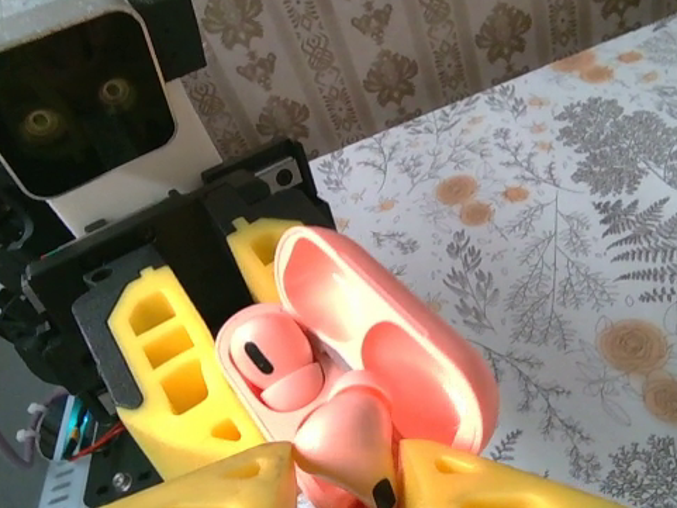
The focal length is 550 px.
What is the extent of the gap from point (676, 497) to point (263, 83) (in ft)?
1.829

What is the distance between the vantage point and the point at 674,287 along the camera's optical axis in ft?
1.206

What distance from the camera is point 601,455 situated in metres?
0.312

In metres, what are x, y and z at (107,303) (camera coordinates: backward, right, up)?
(-0.137, -0.058, -0.012)

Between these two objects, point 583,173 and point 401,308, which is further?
point 583,173

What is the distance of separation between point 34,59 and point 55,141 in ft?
0.070

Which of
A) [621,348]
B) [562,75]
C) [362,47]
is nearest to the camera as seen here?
[621,348]

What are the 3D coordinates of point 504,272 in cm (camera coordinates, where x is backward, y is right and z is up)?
(-42.7, 12.9, -1.4)

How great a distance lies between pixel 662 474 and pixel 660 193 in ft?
0.746

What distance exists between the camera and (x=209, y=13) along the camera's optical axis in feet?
1.931

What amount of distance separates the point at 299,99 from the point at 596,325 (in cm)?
43.9

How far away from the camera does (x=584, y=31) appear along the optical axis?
0.663m

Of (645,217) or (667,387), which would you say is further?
(645,217)

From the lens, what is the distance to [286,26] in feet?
1.998

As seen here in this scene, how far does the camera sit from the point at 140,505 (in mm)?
69

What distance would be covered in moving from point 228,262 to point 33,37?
79 millimetres

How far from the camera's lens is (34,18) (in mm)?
115

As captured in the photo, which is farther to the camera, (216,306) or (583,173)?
(583,173)

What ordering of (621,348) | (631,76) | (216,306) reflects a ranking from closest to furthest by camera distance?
(216,306) → (621,348) → (631,76)

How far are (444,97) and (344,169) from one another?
0.619 feet

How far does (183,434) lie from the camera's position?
11.4 centimetres

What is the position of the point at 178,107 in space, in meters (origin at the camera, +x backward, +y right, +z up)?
(-0.163, -0.048, 0.043)

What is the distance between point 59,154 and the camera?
0.132 m
